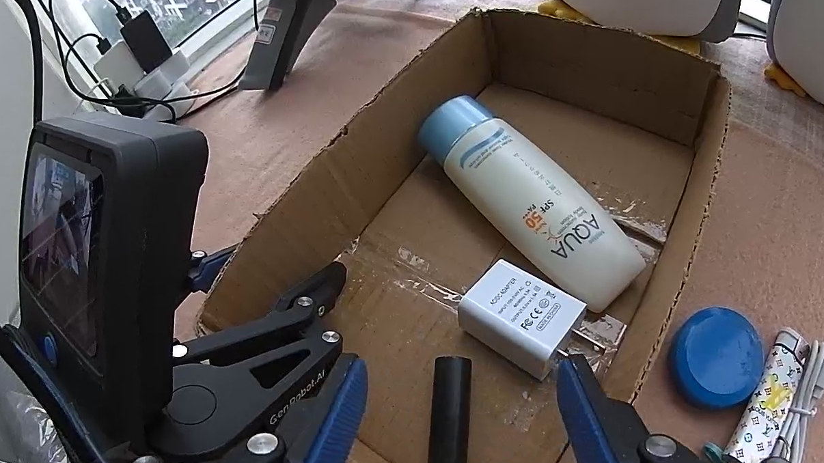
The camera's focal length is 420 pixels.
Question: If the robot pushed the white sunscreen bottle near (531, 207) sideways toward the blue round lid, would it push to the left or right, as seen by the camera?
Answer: right

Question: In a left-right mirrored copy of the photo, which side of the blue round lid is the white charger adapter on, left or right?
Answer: right

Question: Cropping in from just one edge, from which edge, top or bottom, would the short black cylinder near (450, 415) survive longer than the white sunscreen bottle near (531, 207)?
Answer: top

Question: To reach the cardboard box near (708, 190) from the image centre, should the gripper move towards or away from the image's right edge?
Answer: towards

